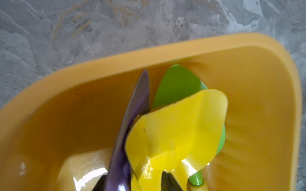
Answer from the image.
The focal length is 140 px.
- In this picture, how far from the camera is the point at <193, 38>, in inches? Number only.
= 5.3
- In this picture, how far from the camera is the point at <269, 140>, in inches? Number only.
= 4.2
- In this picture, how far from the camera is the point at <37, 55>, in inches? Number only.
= 3.3
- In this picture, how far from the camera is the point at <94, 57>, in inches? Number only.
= 3.9
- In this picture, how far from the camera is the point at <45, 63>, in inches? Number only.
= 3.4
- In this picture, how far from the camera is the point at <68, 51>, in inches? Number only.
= 3.6
